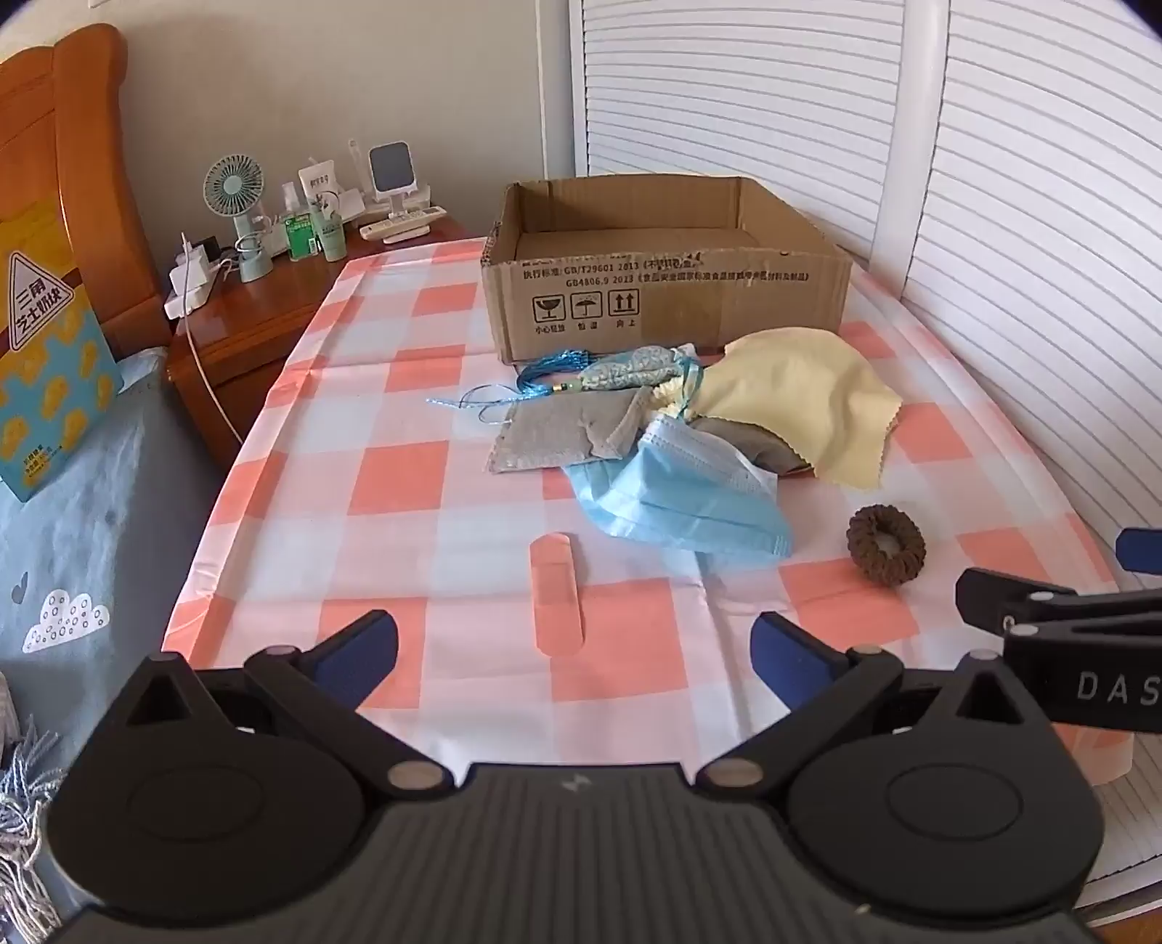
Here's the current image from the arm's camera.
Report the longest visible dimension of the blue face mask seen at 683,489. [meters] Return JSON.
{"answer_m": 0.101}

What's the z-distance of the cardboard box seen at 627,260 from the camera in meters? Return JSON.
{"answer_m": 0.314}

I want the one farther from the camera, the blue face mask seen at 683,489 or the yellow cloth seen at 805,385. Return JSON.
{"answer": "yellow cloth"}

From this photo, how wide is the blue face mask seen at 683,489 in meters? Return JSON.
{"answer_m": 0.052}

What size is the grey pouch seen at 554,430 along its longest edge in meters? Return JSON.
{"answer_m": 0.084}

